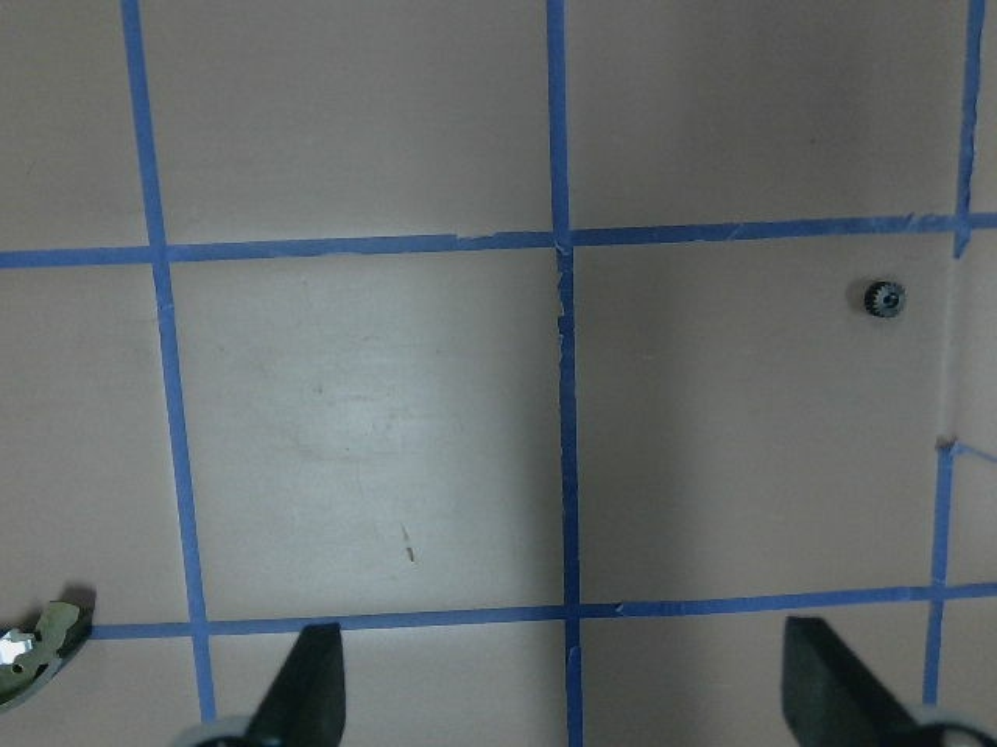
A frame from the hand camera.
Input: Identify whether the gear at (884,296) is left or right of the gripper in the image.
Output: Right
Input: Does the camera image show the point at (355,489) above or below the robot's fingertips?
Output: Above
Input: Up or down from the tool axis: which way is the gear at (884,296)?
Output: Up
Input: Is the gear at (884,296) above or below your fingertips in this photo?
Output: Above
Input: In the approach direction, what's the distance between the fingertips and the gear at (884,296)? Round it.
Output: 28cm
